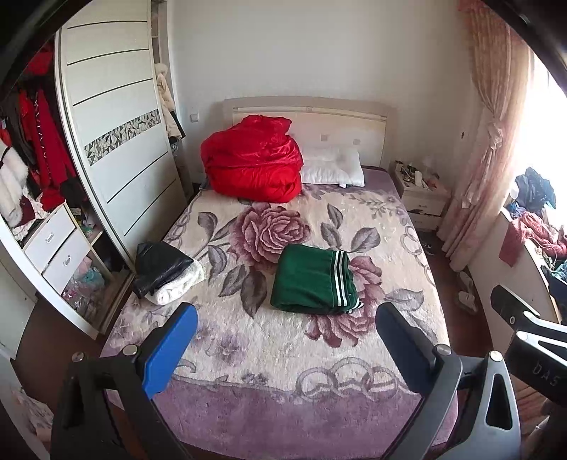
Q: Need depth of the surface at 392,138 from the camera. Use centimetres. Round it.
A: The surface at 392,138 sits about 145 cm away.
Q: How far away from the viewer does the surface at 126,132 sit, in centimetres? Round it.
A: About 105 cm from the camera.
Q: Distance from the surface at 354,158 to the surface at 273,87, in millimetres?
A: About 826 mm apart.
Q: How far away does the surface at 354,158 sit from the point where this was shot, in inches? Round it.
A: Around 58 in.
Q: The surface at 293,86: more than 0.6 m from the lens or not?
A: yes
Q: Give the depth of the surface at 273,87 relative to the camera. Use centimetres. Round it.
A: 135 cm, roughly.
